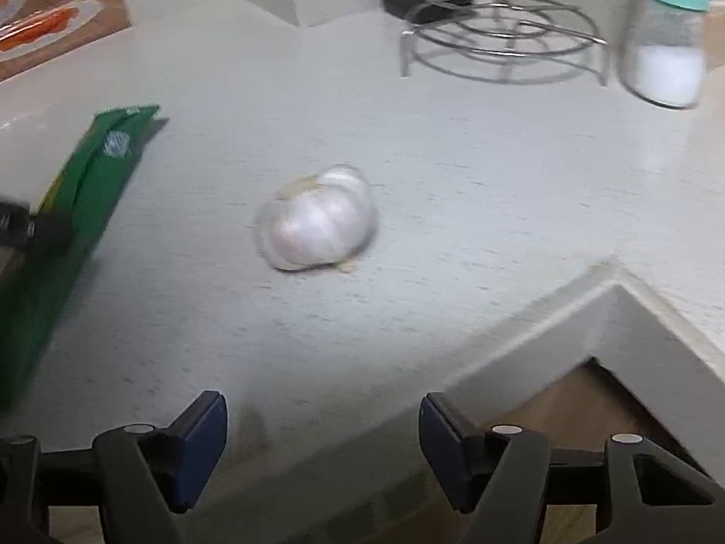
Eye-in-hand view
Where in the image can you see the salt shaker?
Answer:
[669, 25]
